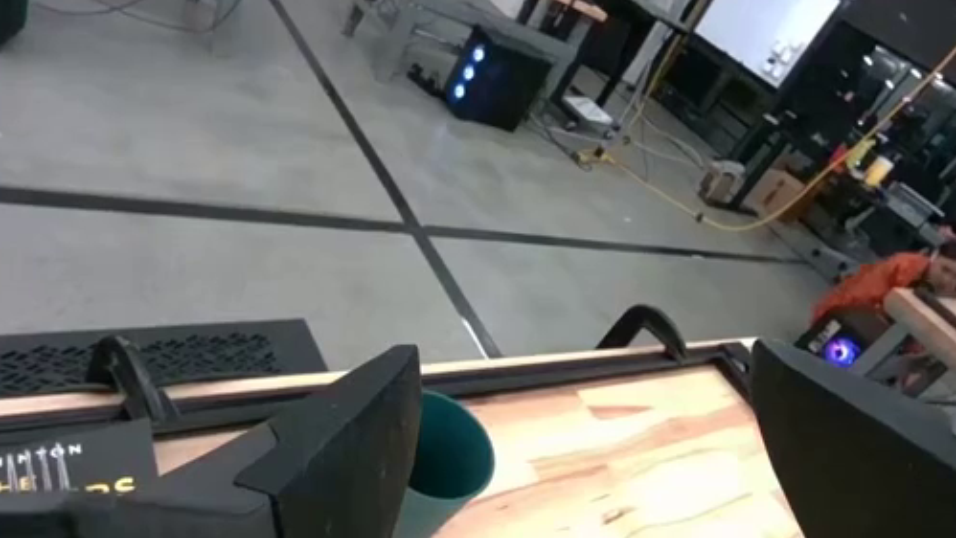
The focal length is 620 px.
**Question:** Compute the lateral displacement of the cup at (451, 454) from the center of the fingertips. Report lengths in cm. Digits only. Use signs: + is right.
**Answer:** -6.2

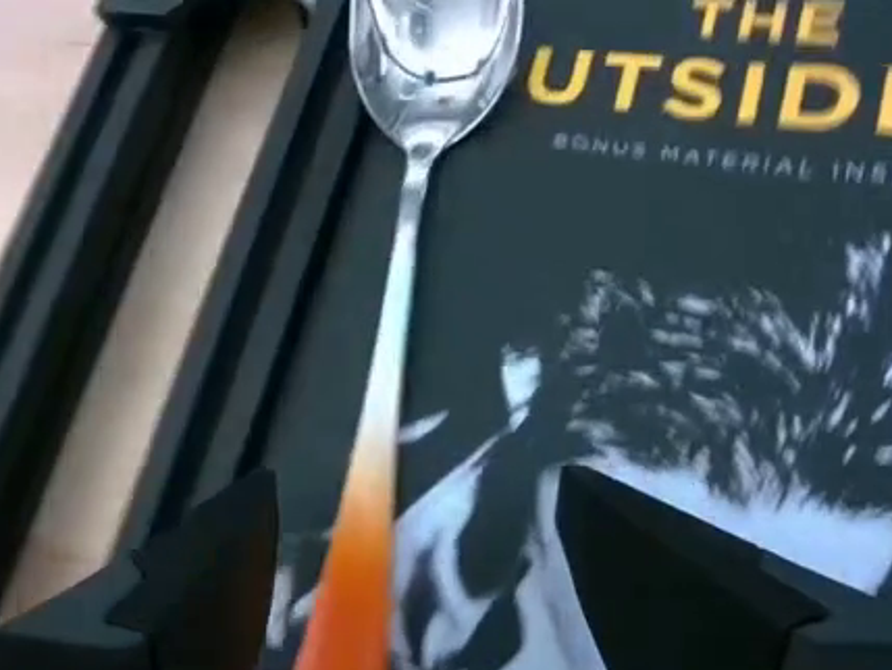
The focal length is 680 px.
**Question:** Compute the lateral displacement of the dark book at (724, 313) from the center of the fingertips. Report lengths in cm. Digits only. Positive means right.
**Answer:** +4.9

